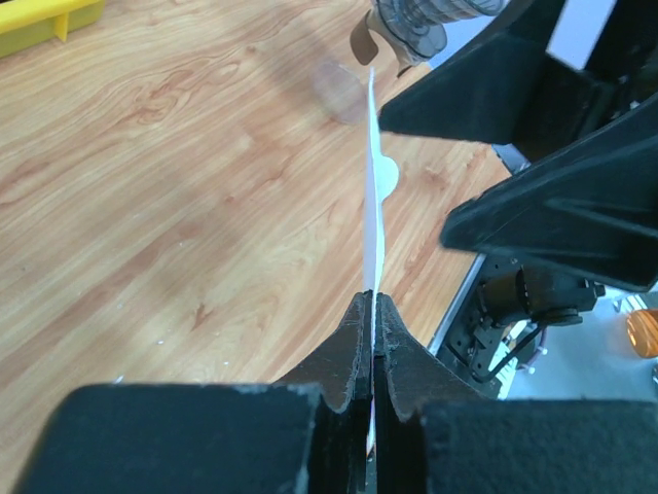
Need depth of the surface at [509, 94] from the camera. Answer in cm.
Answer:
21.7 cm
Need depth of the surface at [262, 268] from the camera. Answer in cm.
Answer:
42.1 cm
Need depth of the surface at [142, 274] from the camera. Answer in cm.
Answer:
36.6 cm
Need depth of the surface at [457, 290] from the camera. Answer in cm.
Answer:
54.8 cm
